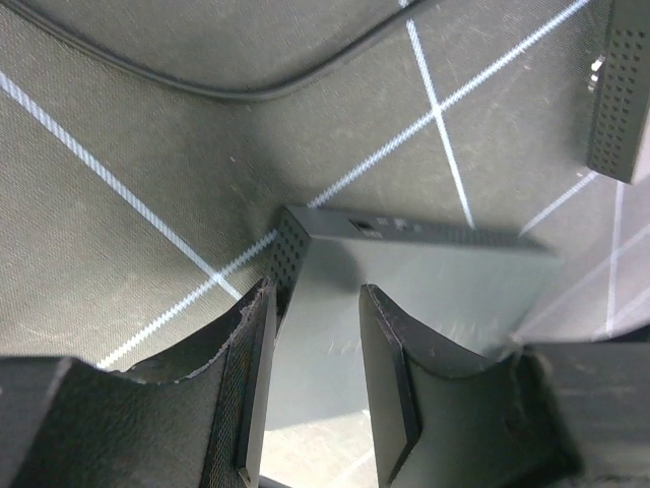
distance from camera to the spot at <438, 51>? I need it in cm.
14.5 cm

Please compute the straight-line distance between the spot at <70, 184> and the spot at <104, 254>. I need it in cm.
2.5 cm

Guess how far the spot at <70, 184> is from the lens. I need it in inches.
4.5 in

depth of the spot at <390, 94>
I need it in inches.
5.7 in

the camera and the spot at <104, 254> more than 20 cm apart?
no

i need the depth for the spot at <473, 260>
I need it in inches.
7.1 in

